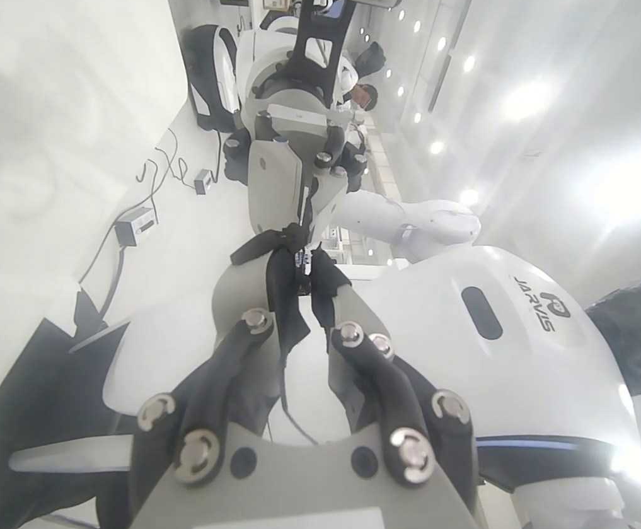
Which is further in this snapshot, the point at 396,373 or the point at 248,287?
the point at 248,287

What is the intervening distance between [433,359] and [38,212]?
1.452 feet

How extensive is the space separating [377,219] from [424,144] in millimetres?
5960

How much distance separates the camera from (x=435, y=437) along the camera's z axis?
6.7cm

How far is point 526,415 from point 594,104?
15.195 feet

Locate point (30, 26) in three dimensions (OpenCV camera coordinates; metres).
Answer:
(-0.277, -0.227, 0.257)

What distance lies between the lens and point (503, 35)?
163.65 inches

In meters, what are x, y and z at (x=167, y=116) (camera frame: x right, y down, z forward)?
(-0.293, -0.283, 0.526)

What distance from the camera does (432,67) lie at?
212.85 inches

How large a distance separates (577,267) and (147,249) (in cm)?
459.2

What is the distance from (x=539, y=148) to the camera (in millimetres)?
3837

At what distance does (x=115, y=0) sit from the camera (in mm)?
376

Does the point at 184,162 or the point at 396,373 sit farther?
the point at 184,162

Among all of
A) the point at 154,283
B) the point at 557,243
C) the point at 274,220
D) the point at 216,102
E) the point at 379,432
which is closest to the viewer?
the point at 379,432

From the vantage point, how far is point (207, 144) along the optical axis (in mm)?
2572

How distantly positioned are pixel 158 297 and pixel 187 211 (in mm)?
752

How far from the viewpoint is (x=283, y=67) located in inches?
8.24

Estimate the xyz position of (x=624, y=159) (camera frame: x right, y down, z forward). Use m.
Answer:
(3.229, -1.116, 3.094)

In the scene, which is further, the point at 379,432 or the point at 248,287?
the point at 248,287

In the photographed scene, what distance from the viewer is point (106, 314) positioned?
134.2 centimetres

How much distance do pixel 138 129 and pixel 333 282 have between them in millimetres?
490

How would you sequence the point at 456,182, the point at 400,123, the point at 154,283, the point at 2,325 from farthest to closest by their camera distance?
the point at 400,123 > the point at 456,182 > the point at 154,283 > the point at 2,325

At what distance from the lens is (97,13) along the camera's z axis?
1.121 ft
